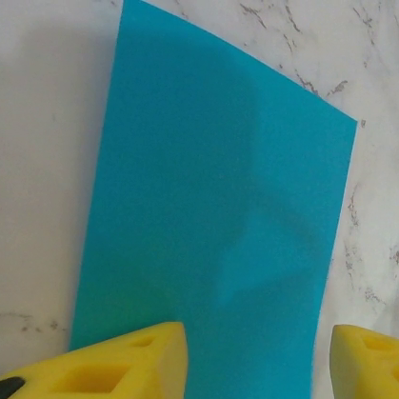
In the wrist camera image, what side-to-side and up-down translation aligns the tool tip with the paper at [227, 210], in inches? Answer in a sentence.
You'd go 0.3 inches left and 1.1 inches up.
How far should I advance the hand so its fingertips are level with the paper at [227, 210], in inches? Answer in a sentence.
I'd say 0.9 inches.
